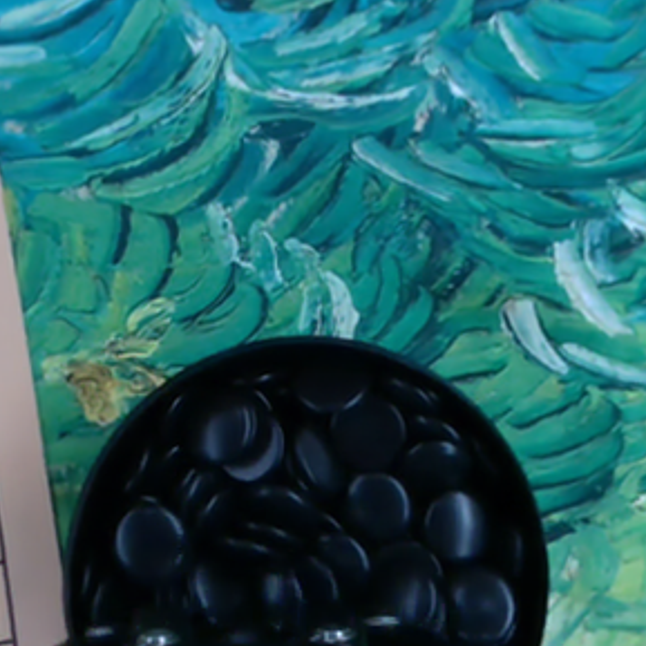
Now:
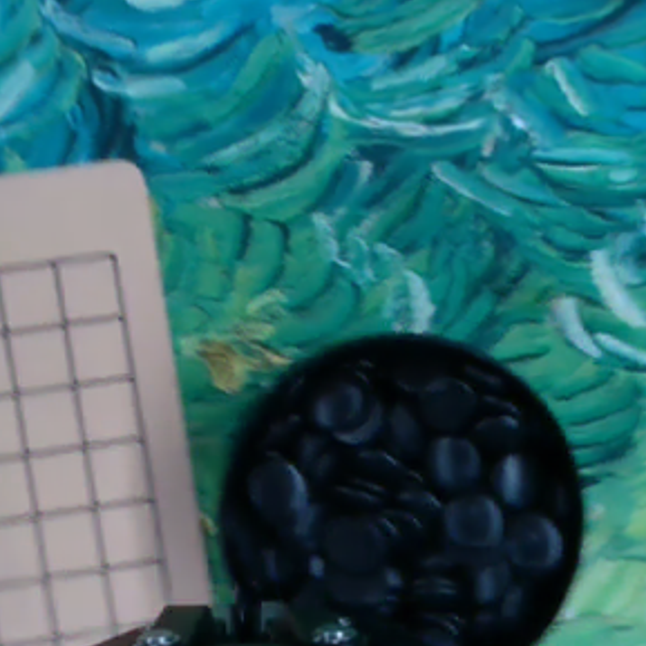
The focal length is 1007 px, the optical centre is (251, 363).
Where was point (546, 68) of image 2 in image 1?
[489, 24]
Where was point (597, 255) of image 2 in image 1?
[561, 248]
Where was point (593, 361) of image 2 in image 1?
[559, 377]
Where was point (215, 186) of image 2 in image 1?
[85, 173]
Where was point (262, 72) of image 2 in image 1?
[142, 37]
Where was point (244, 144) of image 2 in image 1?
[121, 122]
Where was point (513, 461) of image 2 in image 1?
[454, 502]
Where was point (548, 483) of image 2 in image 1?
[501, 530]
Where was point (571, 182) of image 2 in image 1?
[524, 159]
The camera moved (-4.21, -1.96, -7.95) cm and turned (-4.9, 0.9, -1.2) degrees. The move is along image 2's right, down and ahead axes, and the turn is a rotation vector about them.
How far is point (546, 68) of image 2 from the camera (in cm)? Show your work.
Same point in image 1: (489, 24)
Lens distortion: small
Corrected for the turn = (489, 24) rotated by (4.9, -0.9, 1.2) degrees = (488, -68)
Parallax in y = -68 - 68 = -136 px
Pixels from centre = -68 - 363 = -431 px
Depth = (focal length * move down - pixels from centre * move ahead) / parallax = (1007 * (-1.96) - (-431) * (-7.95)) / (-136) = (-1973.72 - 3426.45) / (-136) = -5400.17 / (-136) = 39.7 cm
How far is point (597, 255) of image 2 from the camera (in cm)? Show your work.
Same point in image 1: (561, 248)
Lens distortion: small
Corrected for the turn = (561, 248) rotated by (4.9, -0.9, 1.2) degrees = (551, 167)
Parallax in y = 167 - 255 = -88 px
Pixels from centre = 167 - 363 = -196 px
Depth = (focal length * move down - pixels from centre * move ahead) / parallax = (1007 * (-1.96) - (-196) * (-7.95)) / (-88) = (-1973.72 - 1558.2) / (-88) = -3531.92 / (-88) = 40.1 cm
